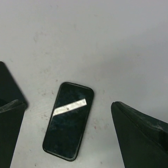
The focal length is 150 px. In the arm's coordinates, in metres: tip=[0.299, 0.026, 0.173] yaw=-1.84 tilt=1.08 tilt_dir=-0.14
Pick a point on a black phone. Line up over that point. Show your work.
Black phone: pixel (69, 120)
Where the gripper would land: (87, 107)
Gap right in the image ≈ -0.038 m
Gap up in the image ≈ -0.026 m
Image right, in the arm's axes = (cos(yaw), sin(yaw)) = (cos(-1.84), sin(-1.84)) = (-0.266, -0.964)
Image up, in the arm's axes = (-sin(yaw), cos(yaw)) = (0.964, -0.266)
Move = gap right × image right + gap up × image up = -0.038 × (-0.266, -0.964) + (-0.026) × (0.964, -0.266) = (-0.015, 0.044) m
New position = tip + move = (0.299, 0.026) + (-0.015, 0.044) = (0.284, 0.070) m
Distance to move = √((-0.015)² + 0.044²) = 0.046 m
Lined up to begin with (within 0.02 m)? 0.046 ≥ 0.02, so no
